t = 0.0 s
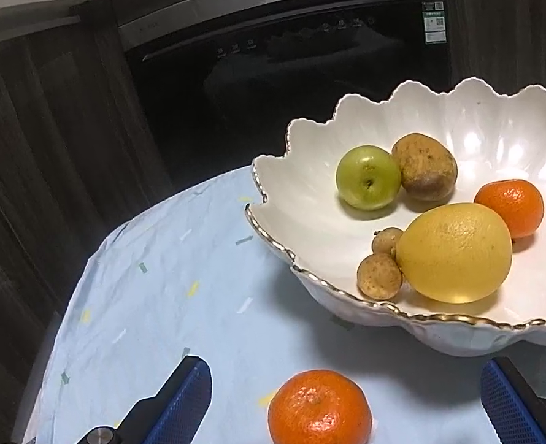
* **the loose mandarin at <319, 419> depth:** 0.133 m
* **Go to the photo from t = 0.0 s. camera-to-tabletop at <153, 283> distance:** 0.287 m
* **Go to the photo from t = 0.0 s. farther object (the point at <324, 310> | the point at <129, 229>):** the point at <129, 229>
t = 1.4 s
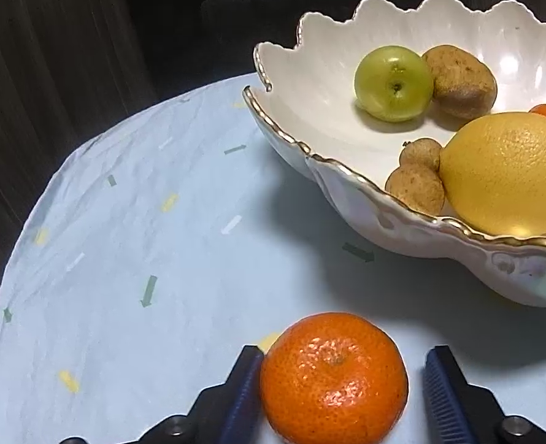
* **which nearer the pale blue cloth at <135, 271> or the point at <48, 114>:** the pale blue cloth at <135, 271>
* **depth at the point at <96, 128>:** 0.528 m
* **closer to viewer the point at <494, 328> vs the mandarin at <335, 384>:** the mandarin at <335, 384>
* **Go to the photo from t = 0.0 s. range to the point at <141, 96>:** 0.665 m
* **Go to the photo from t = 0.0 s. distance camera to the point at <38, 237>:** 0.390 m
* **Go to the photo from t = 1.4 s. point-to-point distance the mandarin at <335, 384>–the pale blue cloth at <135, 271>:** 0.126 m
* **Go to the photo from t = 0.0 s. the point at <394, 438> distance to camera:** 0.145 m
